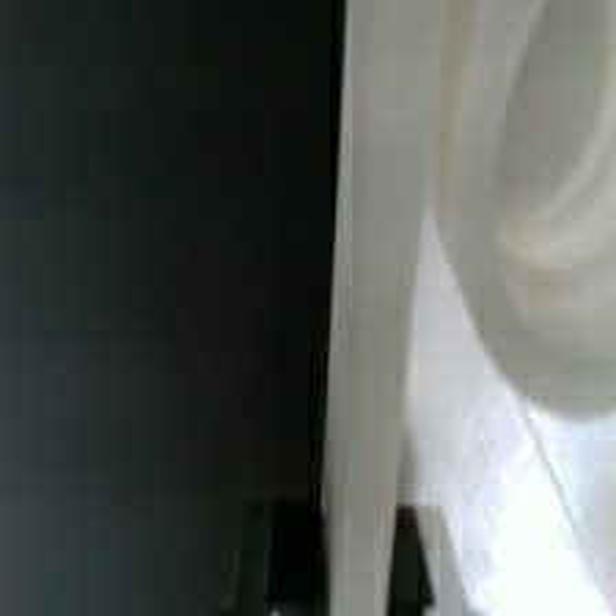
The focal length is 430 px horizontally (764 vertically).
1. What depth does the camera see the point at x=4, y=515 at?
It's about 11.6 cm away.
